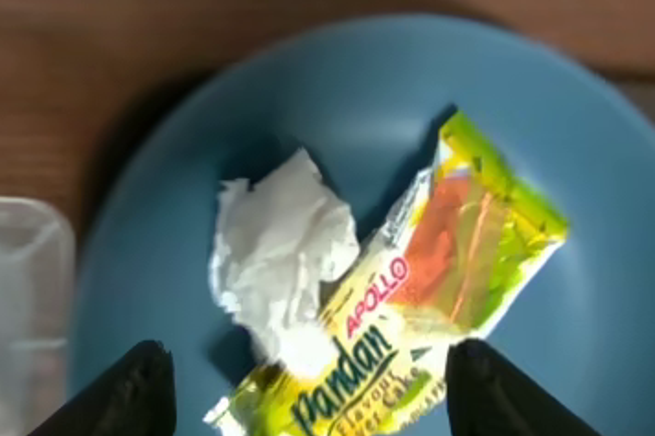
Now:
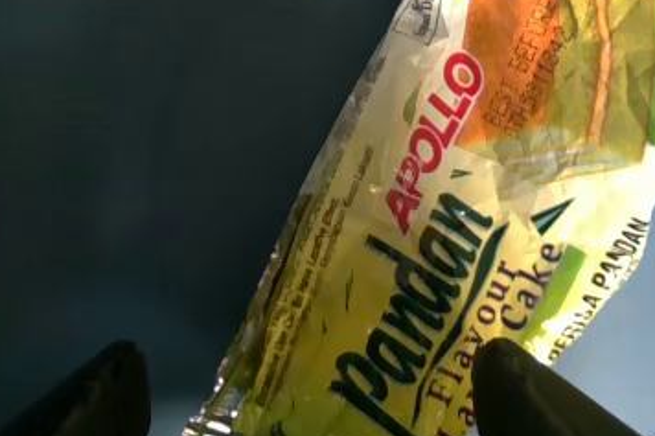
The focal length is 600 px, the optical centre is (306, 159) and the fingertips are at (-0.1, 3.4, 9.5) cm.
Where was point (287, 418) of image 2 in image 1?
[264, 419]
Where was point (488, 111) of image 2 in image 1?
[405, 290]
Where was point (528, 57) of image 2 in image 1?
[432, 272]
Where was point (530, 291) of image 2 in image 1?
[400, 389]
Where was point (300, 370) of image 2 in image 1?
[279, 395]
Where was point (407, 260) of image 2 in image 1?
[346, 354]
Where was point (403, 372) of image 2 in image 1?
[327, 412]
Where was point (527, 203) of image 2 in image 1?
[410, 342]
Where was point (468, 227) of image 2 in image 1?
[379, 346]
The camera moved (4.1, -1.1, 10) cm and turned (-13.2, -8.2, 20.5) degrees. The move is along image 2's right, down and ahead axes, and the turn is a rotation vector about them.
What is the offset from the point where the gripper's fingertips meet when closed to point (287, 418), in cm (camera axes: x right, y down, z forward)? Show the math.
Match in image 1: (264, 419)
Lens distortion: small
Without the rotation = (264, 419) rotated by (13.2, 8.2, -20.5) degrees = (413, 255)
Parallax in y = 255 − 418 = -163 px
Pixels from centre = 255 − 159 = 96 px
Depth = (focal length × move down − pixels from centre × move ahead) ÷ parallax = (600 × (-1.1) − 96 × 10) ÷ (-163) = (-660 − 960) ÷ (-163) = -1620 ÷ (-163) = 9.9 cm
Right of the camera = (x − centre x) × depth ÷ focal length = (287 − 306) × 9.9 ÷ 600 = -0.3 cm
Down from the camera = (y − centre y) × depth ÷ focal length = (418 − 159) × 9.9 ÷ 600 = 4.3 cm
From the fingertips = (right, down, depth) − fingertips = (-0.3, 4.3, 9.9) − (-0.1, 3.4, 9.5) = (-0.2, 0.9, 0.4) cm
Between the fingers? maybe
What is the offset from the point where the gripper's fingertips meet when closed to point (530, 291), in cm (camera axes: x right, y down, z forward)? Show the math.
Match in image 1: (400, 389)
Lens distortion: small
Without the rotation = (400, 389) rotated by (13.2, 8.2, -20.5) degrees = (533, 188)
Parallax in y = 188 − 291 = -103 px
Pixels from centre = 188 − 159 = 29 px
Depth = (focal length × move down − pixels from centre × move ahead) ÷ parallax = (600 × (-1.1) − 29 × 10) ÷ (-103) = (-660 − 290) ÷ (-103) = -950 ÷ (-103) = 9.2 cm
Right of the camera = (x − centre x) × depth ÷ focal length = (530 − 306) × 9.2 ÷ 600 = 3.4 cm
Down from the camera = (y − centre y) × depth ÷ focal length = (291 − 159) × 9.2 ÷ 600 = 2.0 cm
From the fingertips = (right, down, depth) − fingertips = (3.4, 2.0, 9.2) − (-0.1, 3.4, 9.5) = (3.5, -1.4, -0.3) cm
Between the fingers? maybe
